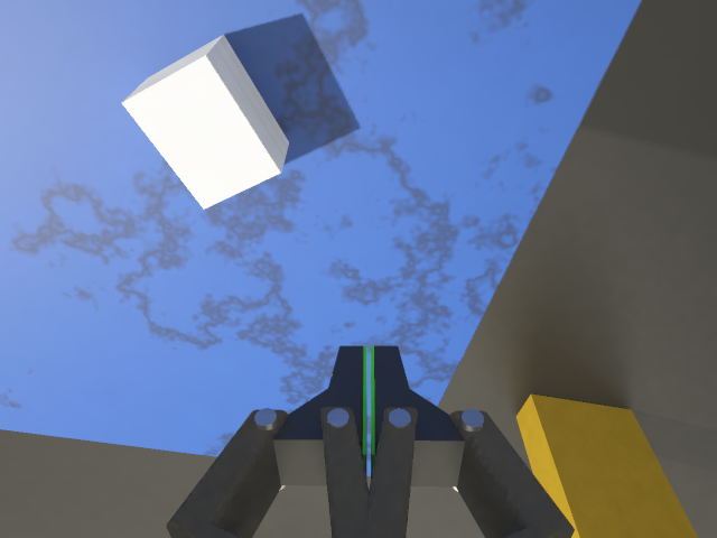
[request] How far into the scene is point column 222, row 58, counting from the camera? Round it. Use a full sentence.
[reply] In camera coordinates, point column 222, row 58 has a depth of 28 cm.
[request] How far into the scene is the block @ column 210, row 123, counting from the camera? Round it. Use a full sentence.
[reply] In camera coordinates, the block @ column 210, row 123 has a depth of 28 cm.
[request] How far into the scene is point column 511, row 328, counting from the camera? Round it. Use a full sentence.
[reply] In camera coordinates, point column 511, row 328 has a depth of 154 cm.
